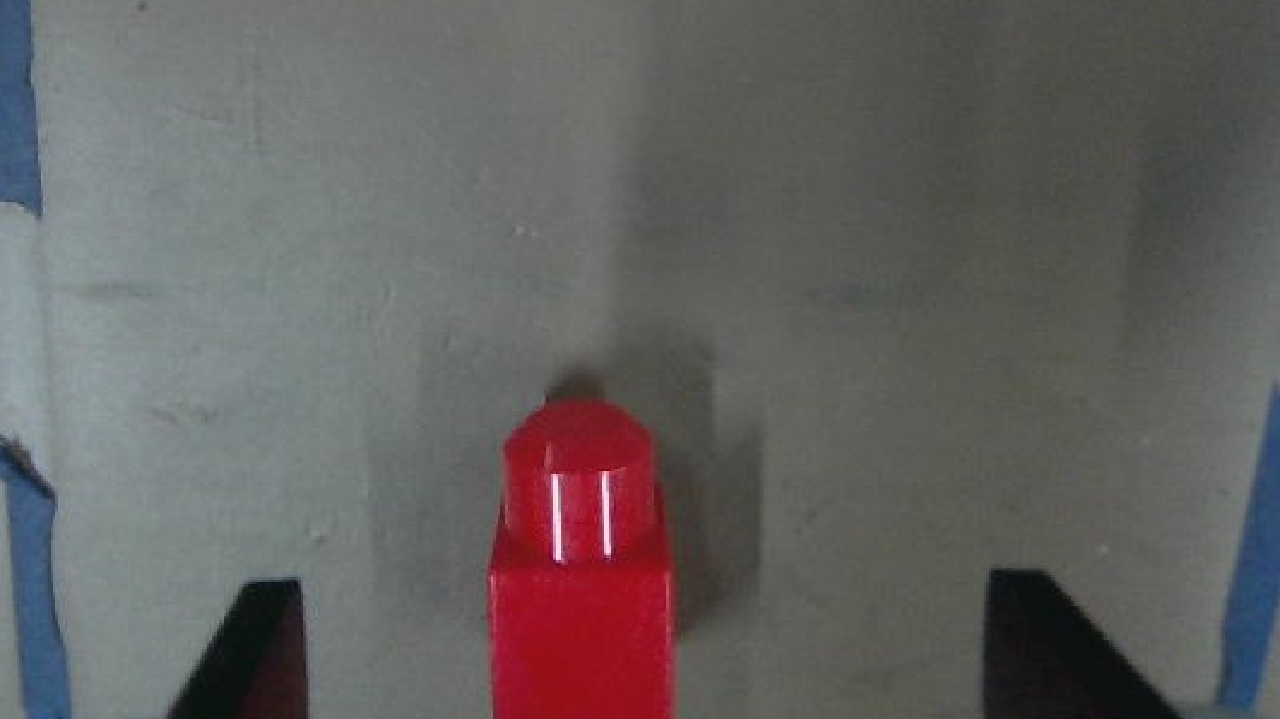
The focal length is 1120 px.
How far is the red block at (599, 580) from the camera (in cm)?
18.4
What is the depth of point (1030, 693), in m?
0.131
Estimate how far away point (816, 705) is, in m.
0.225
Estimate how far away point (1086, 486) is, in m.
0.211
